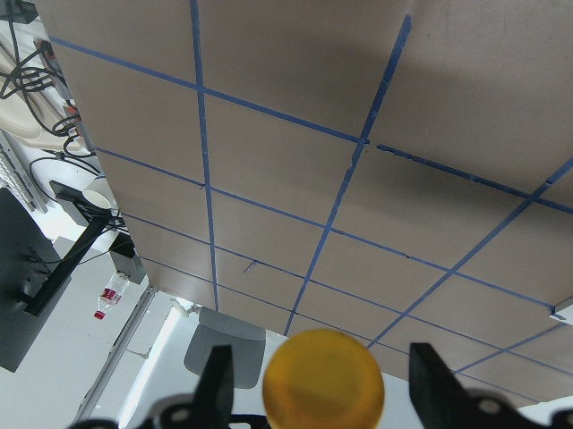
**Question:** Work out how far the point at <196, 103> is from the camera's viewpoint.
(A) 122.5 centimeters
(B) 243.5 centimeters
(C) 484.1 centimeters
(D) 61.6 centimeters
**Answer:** (D)

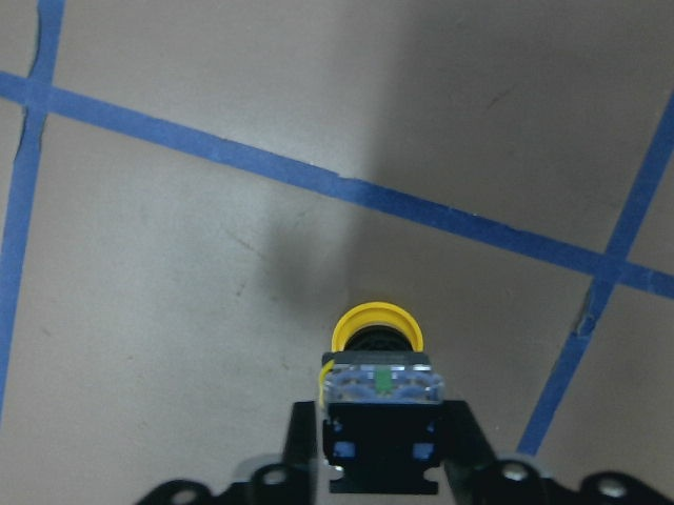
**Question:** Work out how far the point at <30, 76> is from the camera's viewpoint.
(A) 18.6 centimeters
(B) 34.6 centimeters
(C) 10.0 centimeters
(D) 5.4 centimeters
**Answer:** (A)

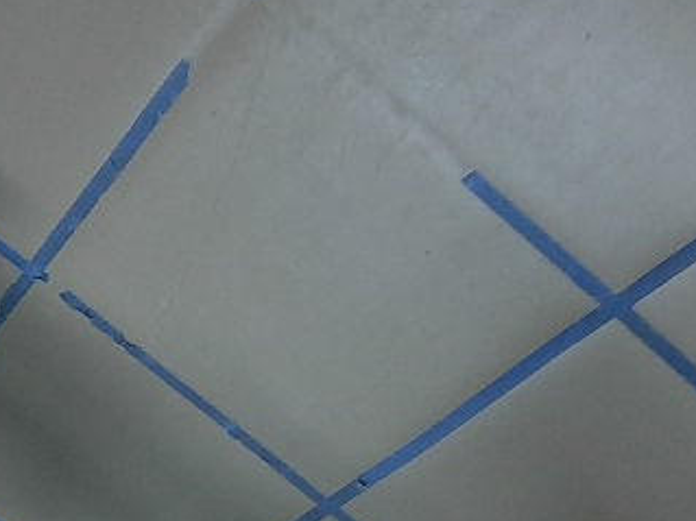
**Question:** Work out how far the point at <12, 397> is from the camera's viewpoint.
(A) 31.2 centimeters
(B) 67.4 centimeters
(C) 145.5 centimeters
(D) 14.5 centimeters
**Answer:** (B)

